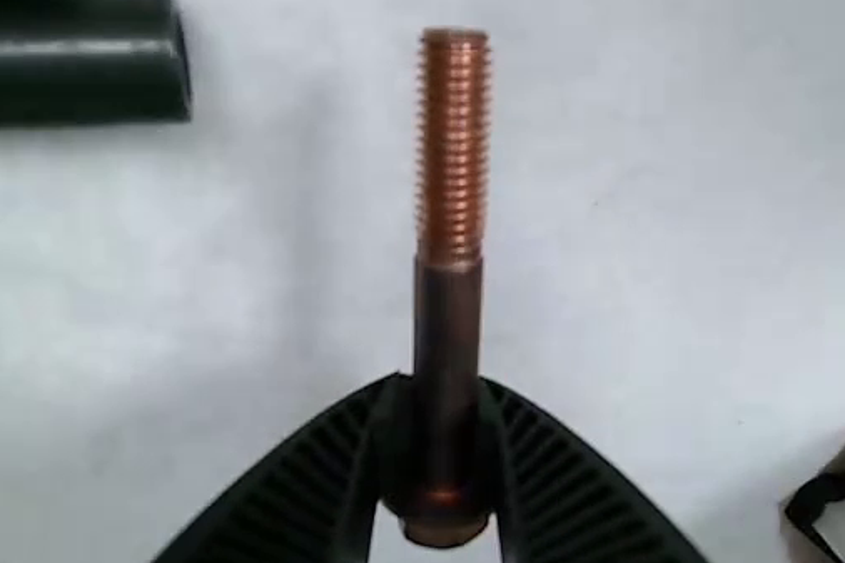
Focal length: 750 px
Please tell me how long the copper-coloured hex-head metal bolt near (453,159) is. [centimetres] ~7.2 cm
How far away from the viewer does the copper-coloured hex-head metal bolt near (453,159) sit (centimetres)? ~10.0 cm
